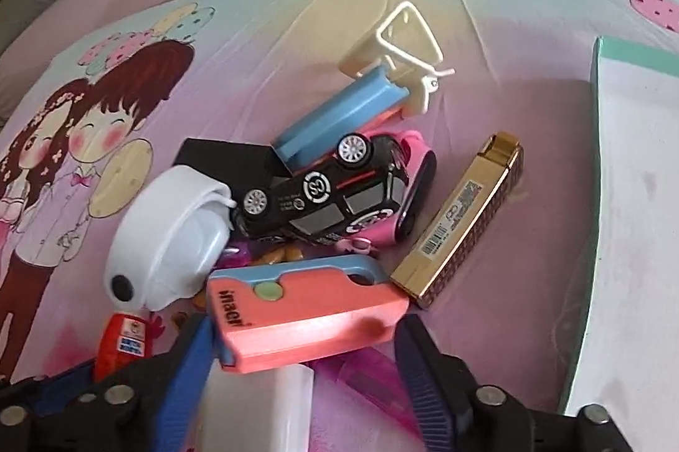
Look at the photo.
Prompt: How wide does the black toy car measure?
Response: 29 mm

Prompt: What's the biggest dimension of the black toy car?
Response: 68 mm

